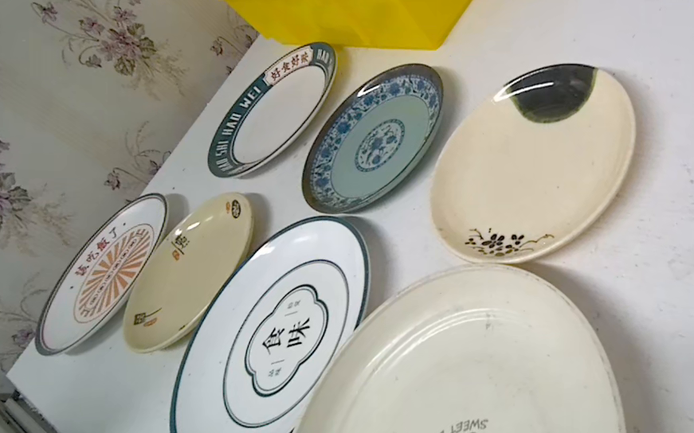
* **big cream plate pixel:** column 468, row 381
